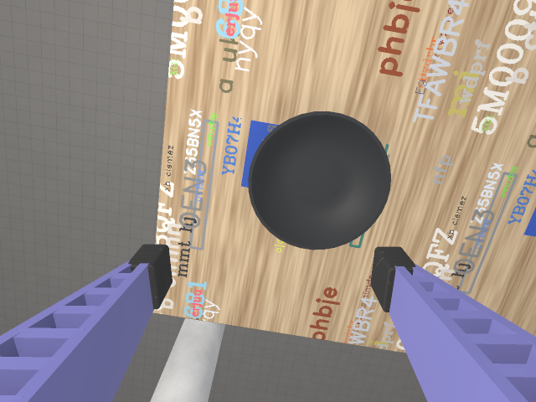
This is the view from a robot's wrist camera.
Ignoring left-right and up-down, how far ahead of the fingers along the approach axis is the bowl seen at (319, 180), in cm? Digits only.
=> 19.6
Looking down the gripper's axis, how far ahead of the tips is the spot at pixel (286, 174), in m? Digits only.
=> 0.197
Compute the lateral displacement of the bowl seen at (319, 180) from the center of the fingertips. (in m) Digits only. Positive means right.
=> +0.046
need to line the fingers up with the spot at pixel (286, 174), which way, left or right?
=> right
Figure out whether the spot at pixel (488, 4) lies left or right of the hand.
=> right
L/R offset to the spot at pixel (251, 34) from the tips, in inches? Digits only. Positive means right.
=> -0.7
